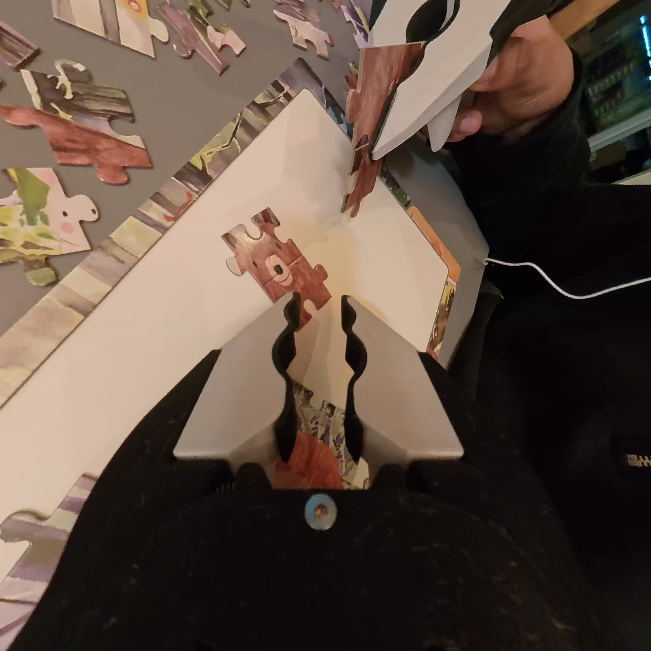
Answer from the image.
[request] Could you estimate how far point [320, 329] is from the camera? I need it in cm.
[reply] roughly 16.4cm
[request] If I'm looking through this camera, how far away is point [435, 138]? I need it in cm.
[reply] roughly 16.2cm
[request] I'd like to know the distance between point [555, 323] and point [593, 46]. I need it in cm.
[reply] roughly 536.6cm
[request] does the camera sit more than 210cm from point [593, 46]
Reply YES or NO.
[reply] YES
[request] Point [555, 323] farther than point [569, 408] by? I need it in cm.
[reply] roughly 4.7cm
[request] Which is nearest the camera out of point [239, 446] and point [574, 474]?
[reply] point [239, 446]
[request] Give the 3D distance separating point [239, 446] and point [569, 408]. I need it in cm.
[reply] roughly 23.4cm
